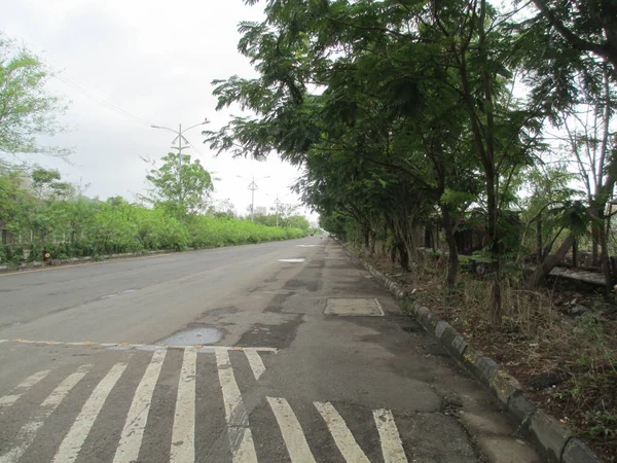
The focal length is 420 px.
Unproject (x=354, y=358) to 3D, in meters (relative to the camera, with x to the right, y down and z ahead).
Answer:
(0.55, 1.53, 4.99)

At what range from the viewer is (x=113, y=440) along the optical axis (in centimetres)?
298

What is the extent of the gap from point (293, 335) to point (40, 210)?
15.2 m

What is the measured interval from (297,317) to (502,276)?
3.40 metres

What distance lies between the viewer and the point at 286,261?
2073cm

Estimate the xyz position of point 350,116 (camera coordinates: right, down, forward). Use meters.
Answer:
(0.55, -1.50, 5.45)

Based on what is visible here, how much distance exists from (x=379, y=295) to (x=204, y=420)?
719 centimetres

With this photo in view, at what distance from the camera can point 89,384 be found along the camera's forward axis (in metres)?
4.04

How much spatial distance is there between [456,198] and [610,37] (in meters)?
3.03

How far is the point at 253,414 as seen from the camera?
3430 mm

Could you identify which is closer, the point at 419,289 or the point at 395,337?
the point at 395,337

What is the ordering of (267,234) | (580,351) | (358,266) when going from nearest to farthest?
1. (580,351)
2. (358,266)
3. (267,234)

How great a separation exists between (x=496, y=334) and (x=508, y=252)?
1.19 m

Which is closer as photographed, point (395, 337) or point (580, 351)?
point (580, 351)

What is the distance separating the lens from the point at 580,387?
324 cm

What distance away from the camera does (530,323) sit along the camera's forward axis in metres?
4.86

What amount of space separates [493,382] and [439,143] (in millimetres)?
3841

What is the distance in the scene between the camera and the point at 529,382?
3648 mm

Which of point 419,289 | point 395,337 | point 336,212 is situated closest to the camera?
point 395,337

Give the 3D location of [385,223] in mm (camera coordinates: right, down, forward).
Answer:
(2818, -284, 15289)

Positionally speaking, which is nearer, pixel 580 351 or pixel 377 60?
pixel 580 351

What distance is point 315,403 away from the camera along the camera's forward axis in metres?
3.64

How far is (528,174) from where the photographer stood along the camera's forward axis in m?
7.10
